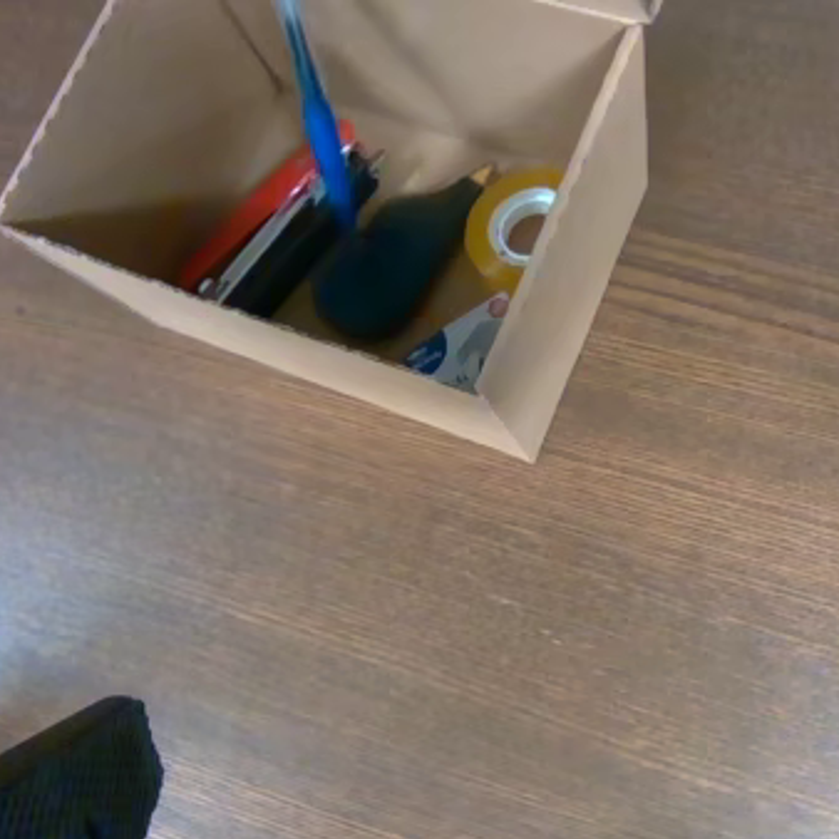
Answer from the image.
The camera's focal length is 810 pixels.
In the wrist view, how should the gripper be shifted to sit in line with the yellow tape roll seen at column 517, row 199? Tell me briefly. Slide 1.2 cm left and 2.4 cm up.
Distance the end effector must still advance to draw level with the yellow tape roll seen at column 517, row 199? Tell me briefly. Roughly 28.1 cm.
